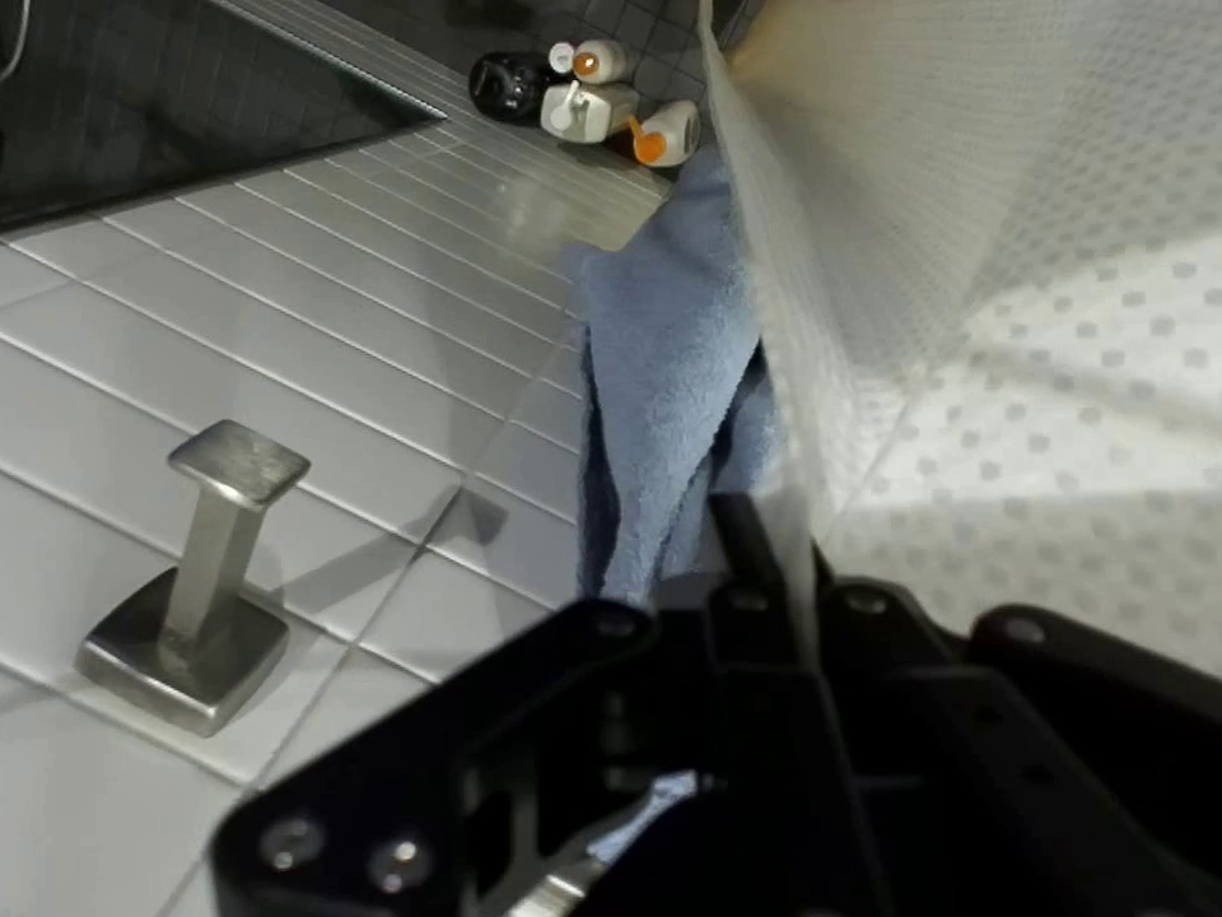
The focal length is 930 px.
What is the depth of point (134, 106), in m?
1.619
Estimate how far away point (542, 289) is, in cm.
79.0
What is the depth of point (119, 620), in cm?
30.6
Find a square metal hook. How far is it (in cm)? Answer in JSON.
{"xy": [211, 586], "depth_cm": 29.0}
